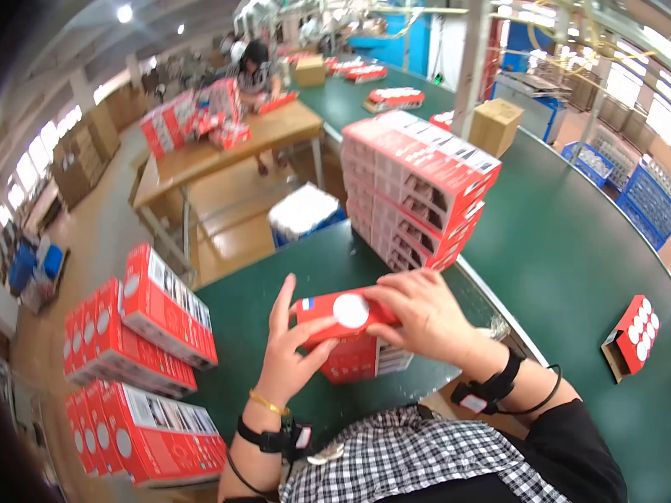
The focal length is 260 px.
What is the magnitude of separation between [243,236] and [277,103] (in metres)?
1.08

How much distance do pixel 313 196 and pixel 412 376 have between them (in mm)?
980

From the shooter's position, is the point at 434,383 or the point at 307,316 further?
the point at 434,383

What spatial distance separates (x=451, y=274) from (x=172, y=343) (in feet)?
2.49

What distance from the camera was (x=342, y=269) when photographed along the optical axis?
29.67 inches

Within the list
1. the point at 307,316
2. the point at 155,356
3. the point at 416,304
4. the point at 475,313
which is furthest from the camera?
the point at 475,313

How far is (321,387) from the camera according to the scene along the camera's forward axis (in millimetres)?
586

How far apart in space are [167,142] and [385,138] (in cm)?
181.9

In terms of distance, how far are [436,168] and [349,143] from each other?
0.22 m

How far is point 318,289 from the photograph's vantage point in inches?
28.83

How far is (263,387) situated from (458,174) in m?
0.46

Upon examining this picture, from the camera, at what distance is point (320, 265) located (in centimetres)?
76.3

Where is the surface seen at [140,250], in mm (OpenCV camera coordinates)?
(-437, -2, 449)

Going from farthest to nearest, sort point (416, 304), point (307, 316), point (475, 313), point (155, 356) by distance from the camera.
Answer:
point (475, 313) > point (155, 356) > point (307, 316) > point (416, 304)

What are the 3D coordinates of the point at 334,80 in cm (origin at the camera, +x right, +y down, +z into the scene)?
(-5.8, -166.2, 211.1)

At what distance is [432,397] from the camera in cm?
49.7

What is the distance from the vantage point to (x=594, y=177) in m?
1.46

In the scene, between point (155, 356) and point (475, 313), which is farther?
point (475, 313)

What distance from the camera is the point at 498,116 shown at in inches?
36.79

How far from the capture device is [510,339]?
560 millimetres

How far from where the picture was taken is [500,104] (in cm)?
99.0

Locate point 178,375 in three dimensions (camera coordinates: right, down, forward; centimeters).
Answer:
(-40.3, 30.3, 49.9)

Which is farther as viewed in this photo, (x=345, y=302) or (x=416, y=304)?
(x=345, y=302)
